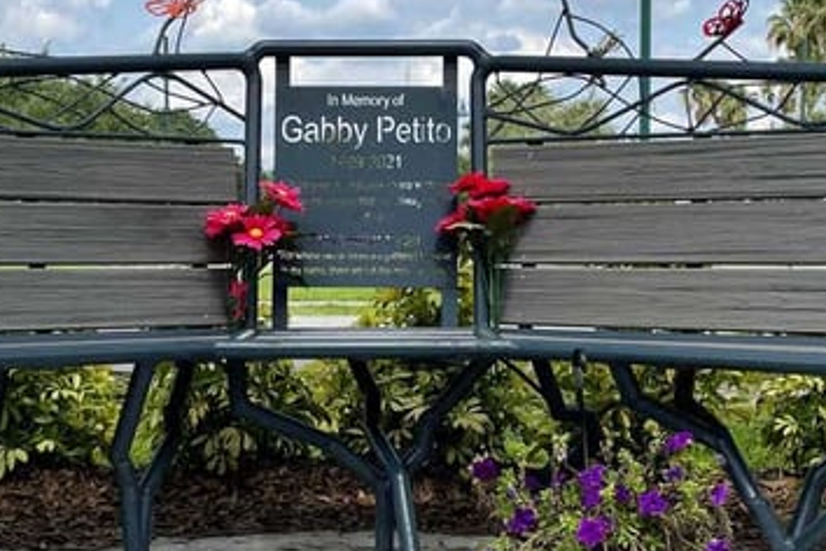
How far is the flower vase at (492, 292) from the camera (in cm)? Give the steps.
Edges: (488, 256), (494, 328)
True size ≈ 24.4 cm
Size in pixels = √((494 − 488)² + (328 − 256)²) = 72 px
Focal length ≈ 1380 px
Depth = focal length × true size ÷ size in pixels = 1380 × 24.4 ÷ 72 = 467.7 cm
